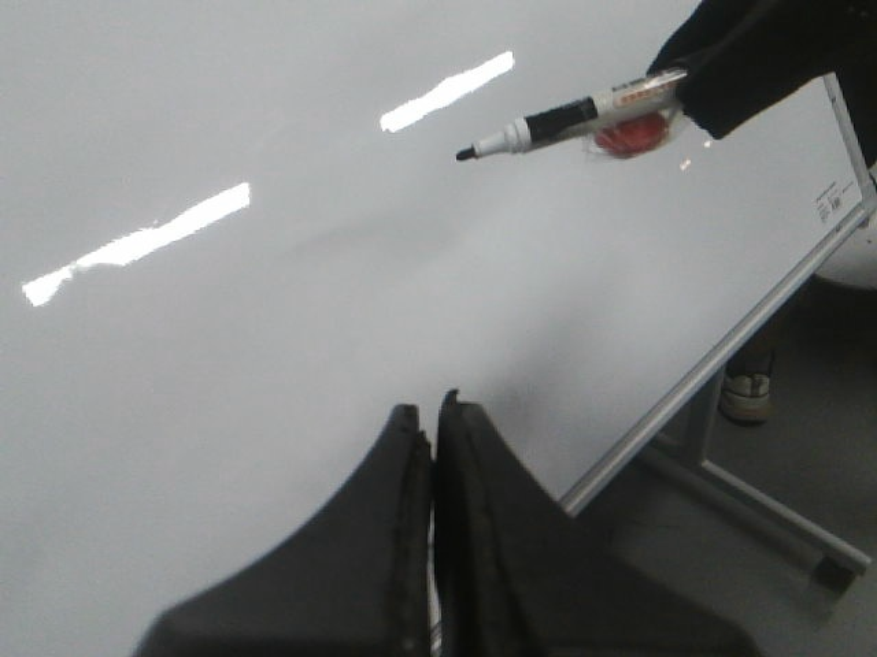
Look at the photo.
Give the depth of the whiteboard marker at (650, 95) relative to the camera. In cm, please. About 26.4 centimetres from the camera.
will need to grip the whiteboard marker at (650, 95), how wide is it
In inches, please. I'd put it at 0.5 inches.
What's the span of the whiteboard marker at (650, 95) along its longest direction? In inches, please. 3.6 inches or so.
